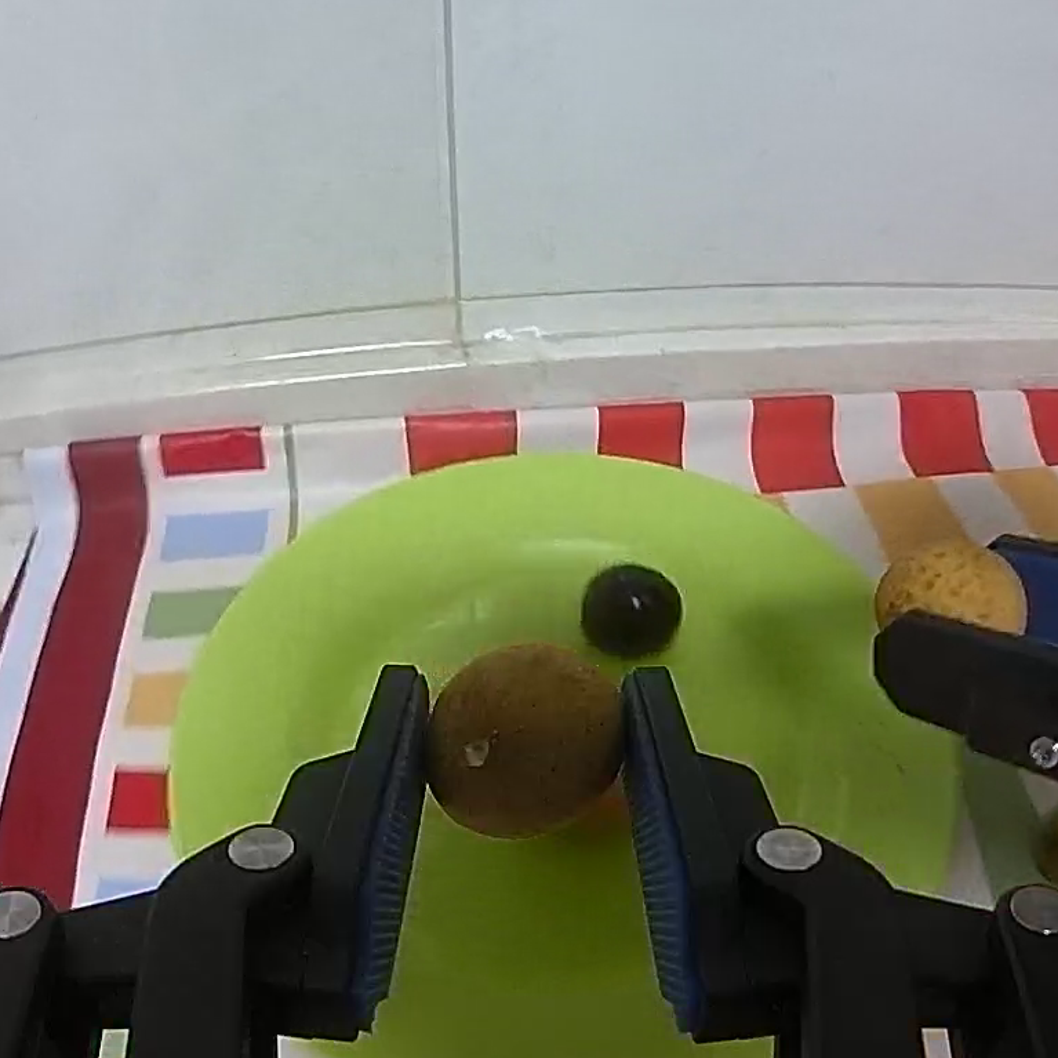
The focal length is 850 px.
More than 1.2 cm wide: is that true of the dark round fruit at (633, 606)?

Yes.

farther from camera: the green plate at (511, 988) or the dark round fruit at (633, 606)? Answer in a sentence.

The dark round fruit is further.

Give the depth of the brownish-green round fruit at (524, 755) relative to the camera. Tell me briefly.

Maybe 10.7 cm.

